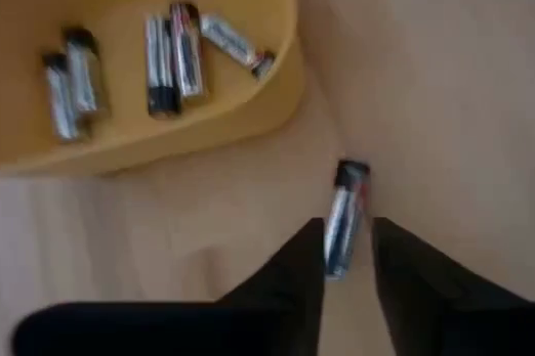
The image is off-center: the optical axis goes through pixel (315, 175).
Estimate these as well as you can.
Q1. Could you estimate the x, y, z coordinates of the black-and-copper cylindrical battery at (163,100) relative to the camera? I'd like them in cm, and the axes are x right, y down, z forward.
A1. (-7.3, -3.6, 15.9)

